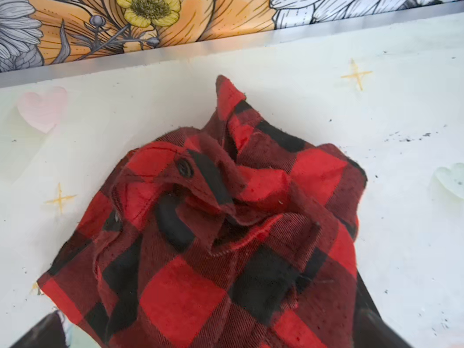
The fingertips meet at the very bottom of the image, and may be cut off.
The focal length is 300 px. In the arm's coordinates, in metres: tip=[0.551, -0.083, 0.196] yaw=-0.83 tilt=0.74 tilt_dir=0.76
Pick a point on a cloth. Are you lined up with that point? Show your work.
Cloth: at (202, 272)
Where the gripper would land if lowered vertically: (211, 300)
Gap right in the image ≈ -0.006 m
Gap up in the image ≈ 0.013 m
Image right, in the arm's axes = (cos(yaw), sin(yaw)) = (cos(-0.83), sin(-0.83)) = (0.675, -0.738)
Image up, in the arm's axes = (-sin(yaw), cos(yaw)) = (0.738, 0.675)
Move = gap right × image right + gap up × image up = -0.006 × (0.675, -0.738) + 0.013 × (0.738, 0.675) = (0.006, 0.013) m
Target = tip + move = (0.551, -0.083) + (0.006, 0.013) = (0.557, -0.070) m
Distance to move = √(0.006² + 0.013²) = 0.014 m
Lined up (within 0.02 m)? 0.014 < 0.02, so yes
